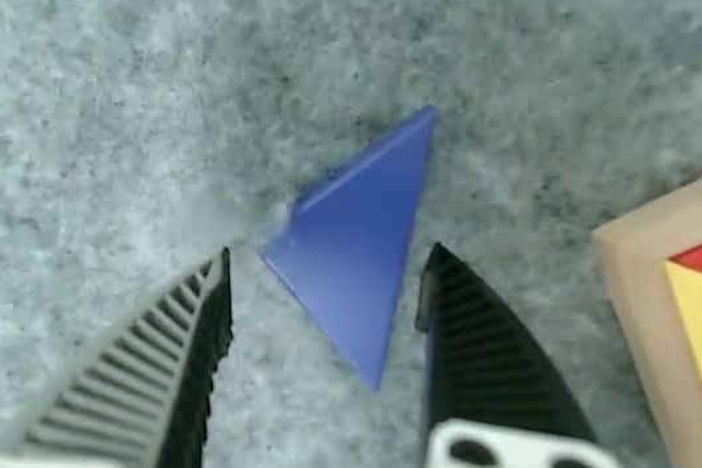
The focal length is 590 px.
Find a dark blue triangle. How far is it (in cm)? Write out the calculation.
Position in the image: (356, 230)
Opposite edges: (288, 222), (408, 249)
Apparent size = sqrt((408 - 288)^2 + (249 - 222)^2) = 123 px
Real size: about 2.7 cm
Distance = focal length * real size / apparent size = 590 * 2.7 / 123 = 13.0 cm
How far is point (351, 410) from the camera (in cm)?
15.1
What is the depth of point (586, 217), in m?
0.139
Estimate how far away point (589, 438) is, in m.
0.079
